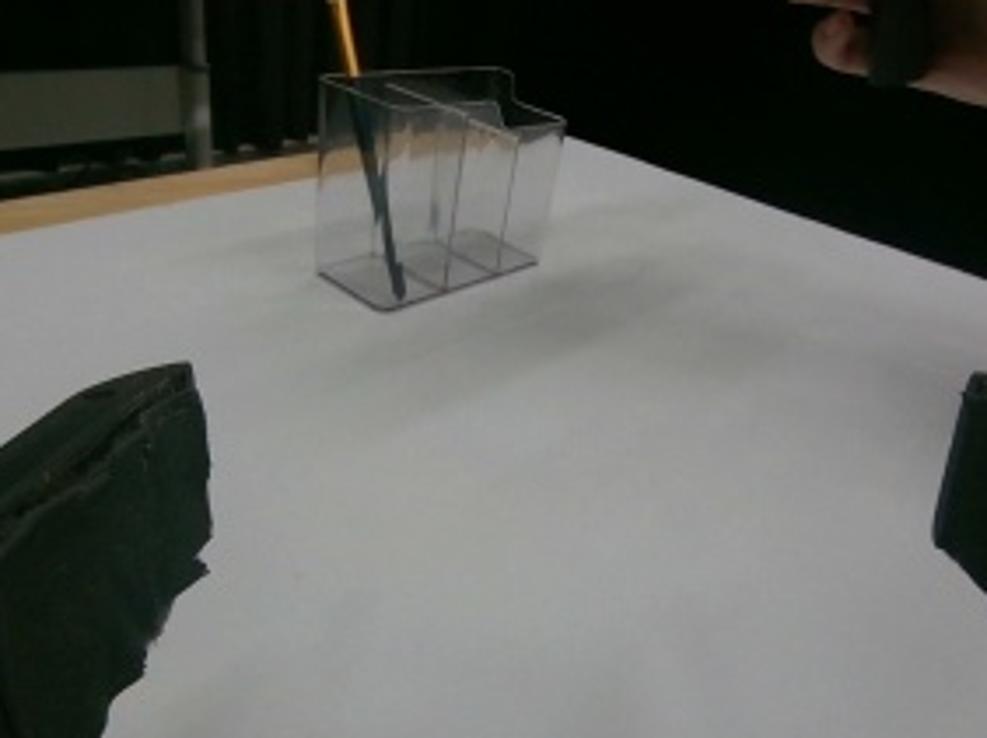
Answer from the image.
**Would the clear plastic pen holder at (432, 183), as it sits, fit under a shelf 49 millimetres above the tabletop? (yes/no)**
no

